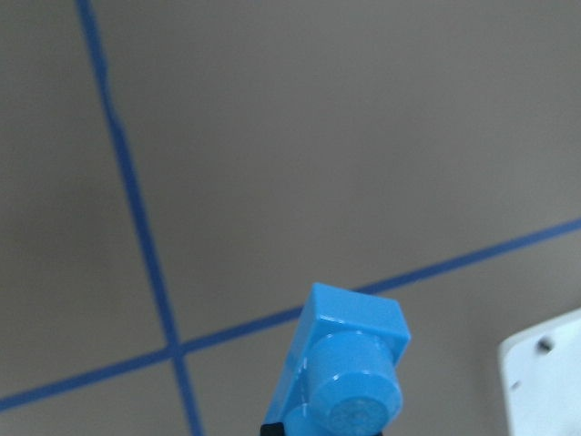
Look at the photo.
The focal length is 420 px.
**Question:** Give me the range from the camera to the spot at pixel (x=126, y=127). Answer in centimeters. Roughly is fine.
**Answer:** approx. 32 centimeters

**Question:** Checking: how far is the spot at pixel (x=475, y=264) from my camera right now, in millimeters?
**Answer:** approx. 396 millimeters

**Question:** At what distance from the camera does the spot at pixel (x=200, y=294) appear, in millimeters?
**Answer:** approx. 343 millimeters

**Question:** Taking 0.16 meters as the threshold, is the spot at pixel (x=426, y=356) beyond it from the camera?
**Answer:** yes

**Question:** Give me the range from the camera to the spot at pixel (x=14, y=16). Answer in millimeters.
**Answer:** approx. 295 millimeters

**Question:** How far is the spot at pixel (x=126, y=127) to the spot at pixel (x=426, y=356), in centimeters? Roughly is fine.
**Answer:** approx. 33 centimeters

